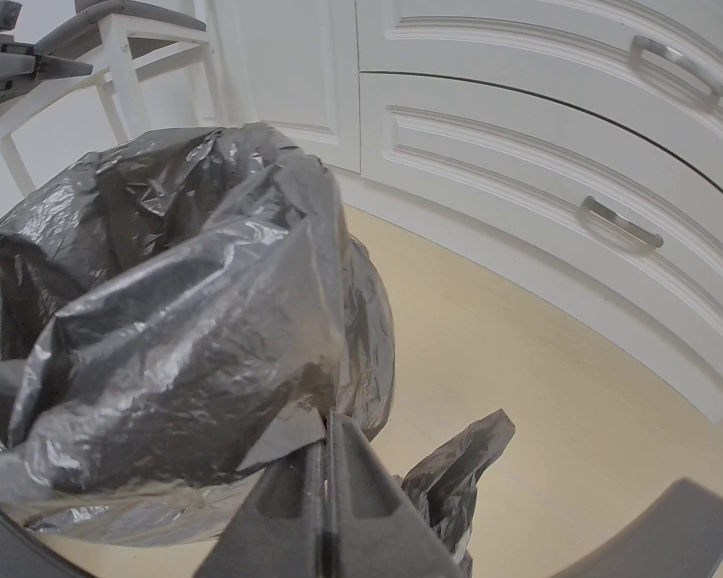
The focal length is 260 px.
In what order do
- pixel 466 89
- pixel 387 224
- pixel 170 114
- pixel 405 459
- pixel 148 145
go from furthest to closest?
pixel 170 114 → pixel 387 224 → pixel 466 89 → pixel 405 459 → pixel 148 145

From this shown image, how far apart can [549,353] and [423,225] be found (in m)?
0.280

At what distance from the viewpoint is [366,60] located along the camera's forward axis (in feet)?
1.013

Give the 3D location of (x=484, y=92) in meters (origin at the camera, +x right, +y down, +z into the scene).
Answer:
(0.155, -0.231, 0.253)

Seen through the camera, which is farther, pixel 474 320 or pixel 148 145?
pixel 474 320

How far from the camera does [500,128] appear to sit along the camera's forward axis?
271mm

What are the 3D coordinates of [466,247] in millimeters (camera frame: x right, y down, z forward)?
(174, -67, 417)

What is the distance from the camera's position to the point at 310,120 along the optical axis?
450mm

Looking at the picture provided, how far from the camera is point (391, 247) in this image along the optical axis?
17.61 inches

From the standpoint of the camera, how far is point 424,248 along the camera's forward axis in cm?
44.8

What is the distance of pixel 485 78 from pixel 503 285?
290 millimetres

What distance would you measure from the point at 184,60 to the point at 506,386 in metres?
0.880

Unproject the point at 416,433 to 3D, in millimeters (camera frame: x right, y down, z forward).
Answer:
(59, 145, 245)

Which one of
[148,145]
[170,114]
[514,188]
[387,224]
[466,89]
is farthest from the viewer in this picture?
[170,114]

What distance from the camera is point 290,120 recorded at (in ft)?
1.574

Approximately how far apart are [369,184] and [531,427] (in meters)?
0.448

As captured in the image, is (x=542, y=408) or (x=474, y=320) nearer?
(x=542, y=408)

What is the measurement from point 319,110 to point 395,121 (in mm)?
166

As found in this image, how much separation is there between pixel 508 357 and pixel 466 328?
0.064 metres

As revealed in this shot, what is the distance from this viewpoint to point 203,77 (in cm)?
55.6

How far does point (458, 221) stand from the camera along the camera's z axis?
1.306ft

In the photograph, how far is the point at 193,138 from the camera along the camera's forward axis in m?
0.131

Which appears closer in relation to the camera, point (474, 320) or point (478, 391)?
point (478, 391)
